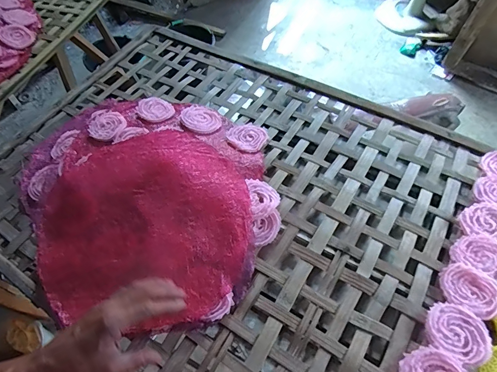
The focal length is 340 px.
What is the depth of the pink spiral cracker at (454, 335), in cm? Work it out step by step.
Edge pixels: (428, 312), (491, 354)
Real size ≈ 9.9 cm
Size in pixels = sqrt((491 - 428)^2 + (354 - 312)^2) = 76 px
Depth = focal length * real size / size in pixels = 340 * 9.9 / 76 = 44.3 cm
